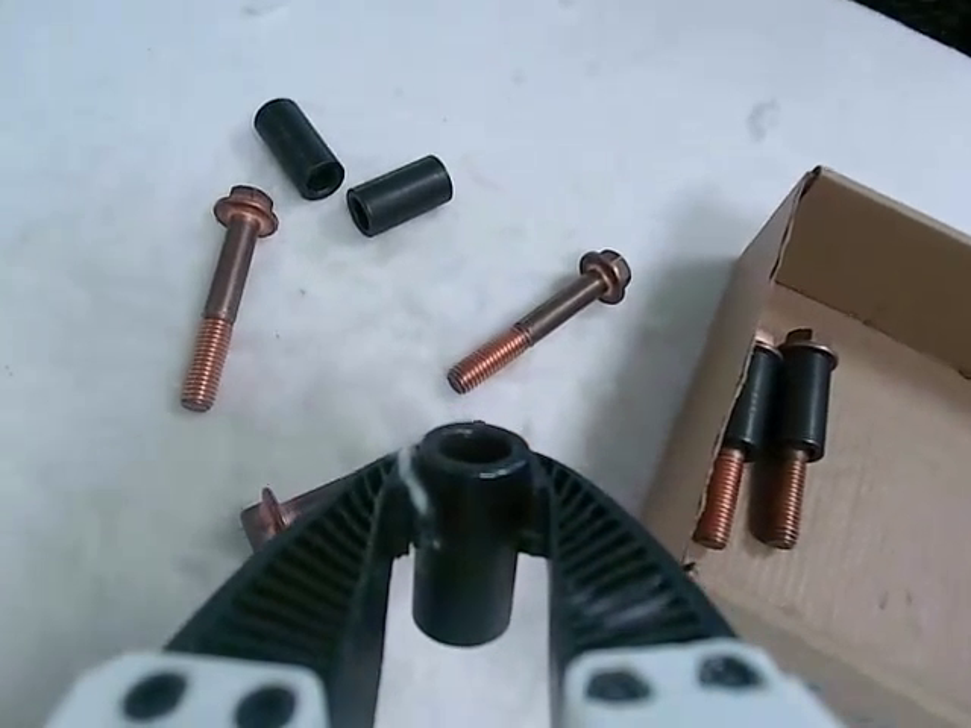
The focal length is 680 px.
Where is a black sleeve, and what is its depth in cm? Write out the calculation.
Location: (474, 554)
Endpoints: (465, 421), (489, 642)
Span in pixels = √((489 - 465)² + (642 - 421)²) = 222 px
Real span ≈ 4.2 cm
Distance from the camera = focal length × real span / span in pixels = 680 × 4.2 / 222 = 12.9 cm
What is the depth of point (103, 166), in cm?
23.8
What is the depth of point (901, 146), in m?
0.332
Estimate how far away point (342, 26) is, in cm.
29.7
